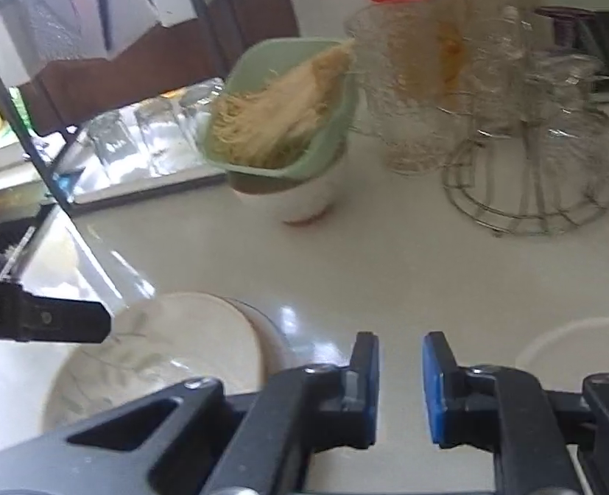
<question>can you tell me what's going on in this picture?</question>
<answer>a dark gripper with blue-edged tips is over a pale surface with a leaf-patterned plate, a container of stringy pale stuff, a wire rack and some clear glassware.</answer>
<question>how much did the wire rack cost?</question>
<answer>can't tell from the photo</answer>
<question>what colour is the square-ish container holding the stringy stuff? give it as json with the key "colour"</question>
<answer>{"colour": "light green"}</answer>
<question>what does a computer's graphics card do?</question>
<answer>it handles the work of drawing images and video for the screen.</answer>
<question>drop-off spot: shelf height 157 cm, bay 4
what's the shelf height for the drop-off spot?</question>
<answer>the shelf height is 157 cm.</answer>
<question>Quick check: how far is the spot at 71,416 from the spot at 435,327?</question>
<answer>28.9 cm</answer>
